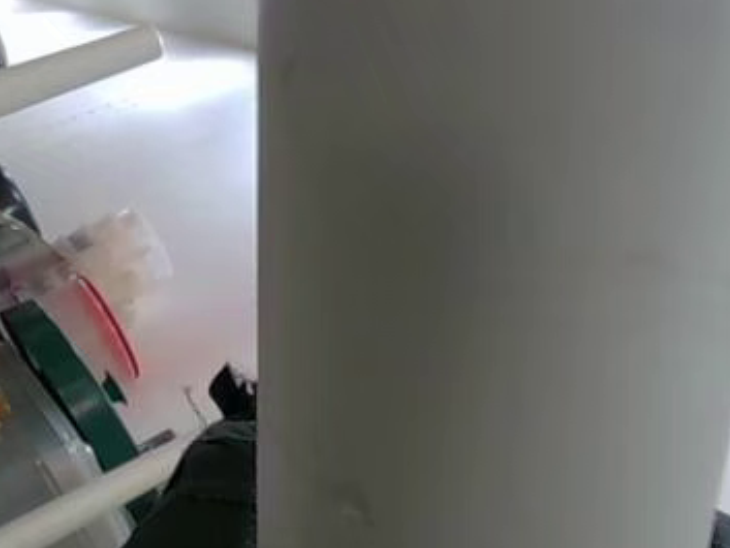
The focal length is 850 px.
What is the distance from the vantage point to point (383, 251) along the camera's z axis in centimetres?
5.6

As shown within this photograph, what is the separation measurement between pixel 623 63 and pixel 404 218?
1.6 centimetres

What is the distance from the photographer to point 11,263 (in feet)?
4.150

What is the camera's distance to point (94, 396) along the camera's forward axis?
98.5cm

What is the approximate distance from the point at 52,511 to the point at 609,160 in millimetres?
748

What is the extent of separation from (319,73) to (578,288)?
2.2 cm

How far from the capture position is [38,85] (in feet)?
2.042

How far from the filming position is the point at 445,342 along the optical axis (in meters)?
0.055

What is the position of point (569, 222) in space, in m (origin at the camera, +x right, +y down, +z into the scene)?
(0.013, -0.003, 0.053)

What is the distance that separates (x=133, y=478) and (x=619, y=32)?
0.752 metres

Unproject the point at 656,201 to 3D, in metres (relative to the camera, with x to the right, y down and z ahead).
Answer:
(0.018, -0.004, 0.053)

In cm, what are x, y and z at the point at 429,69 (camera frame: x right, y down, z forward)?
(0.4, -1.2, 5.2)

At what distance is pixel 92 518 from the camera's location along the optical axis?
2.360 ft

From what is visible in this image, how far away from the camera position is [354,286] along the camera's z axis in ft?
0.189

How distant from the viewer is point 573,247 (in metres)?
0.053

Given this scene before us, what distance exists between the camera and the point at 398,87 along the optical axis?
0.174 feet

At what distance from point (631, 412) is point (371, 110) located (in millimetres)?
26

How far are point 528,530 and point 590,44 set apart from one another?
3.1 centimetres
